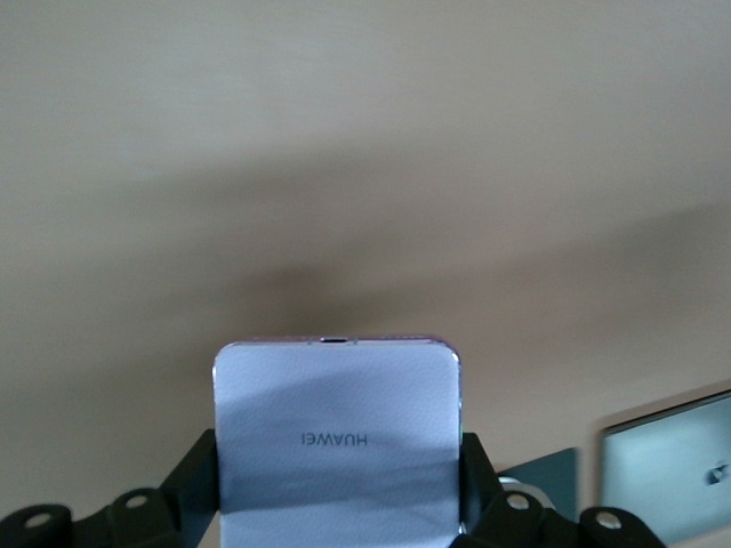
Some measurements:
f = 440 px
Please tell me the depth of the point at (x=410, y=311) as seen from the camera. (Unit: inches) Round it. 15 inches
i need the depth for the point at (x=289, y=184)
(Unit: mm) 326 millimeters
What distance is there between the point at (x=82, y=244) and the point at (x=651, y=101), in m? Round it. 0.46 meters
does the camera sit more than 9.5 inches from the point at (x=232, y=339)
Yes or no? yes
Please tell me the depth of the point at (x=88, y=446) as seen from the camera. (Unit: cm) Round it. 36 centimeters
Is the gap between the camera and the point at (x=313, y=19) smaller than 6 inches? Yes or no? no
